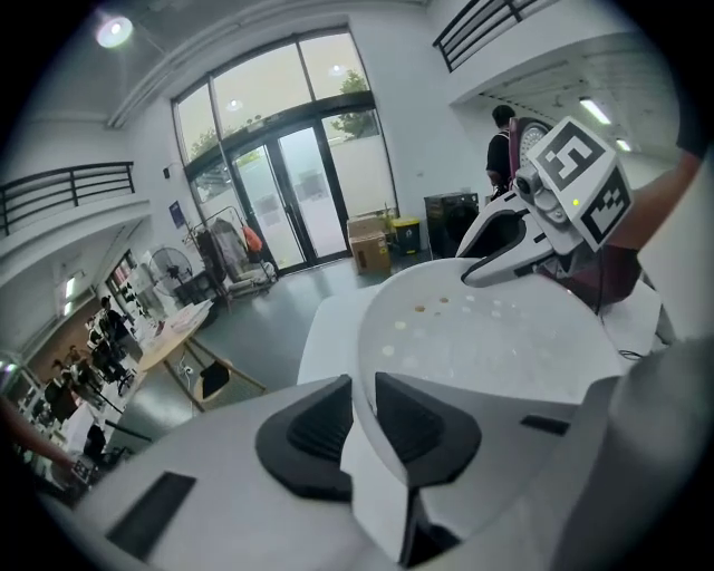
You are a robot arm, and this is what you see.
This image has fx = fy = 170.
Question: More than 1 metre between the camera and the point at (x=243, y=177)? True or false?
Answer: True

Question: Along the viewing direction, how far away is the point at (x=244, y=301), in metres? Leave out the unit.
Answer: 2.623

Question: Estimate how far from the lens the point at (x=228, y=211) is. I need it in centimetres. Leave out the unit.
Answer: 219.4

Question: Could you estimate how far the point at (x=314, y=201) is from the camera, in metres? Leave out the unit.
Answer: 2.583

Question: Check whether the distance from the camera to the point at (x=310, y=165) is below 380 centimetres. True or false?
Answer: True

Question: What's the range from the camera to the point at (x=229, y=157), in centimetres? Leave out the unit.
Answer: 195.3

